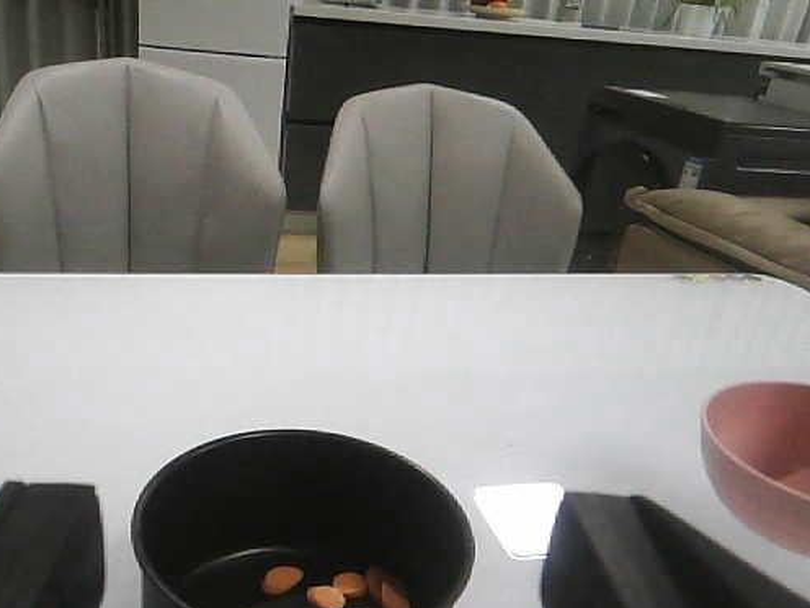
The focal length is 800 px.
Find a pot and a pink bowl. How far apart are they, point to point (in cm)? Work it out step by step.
Pot: pixel (319, 502), depth ≈ 48.7 cm
Pink bowl: pixel (768, 453), depth ≈ 48.8 cm
Difference in the image plane ≈ 27.3 cm
Depth difference = 48.8 - 48.7 = 0.1 cm
Total distance = √(difference in the image plane² + depth difference²) = √(27.3² + 0.1²) = 27.3 cm
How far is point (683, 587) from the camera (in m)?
0.088
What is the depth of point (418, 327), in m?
0.846
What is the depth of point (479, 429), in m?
0.667
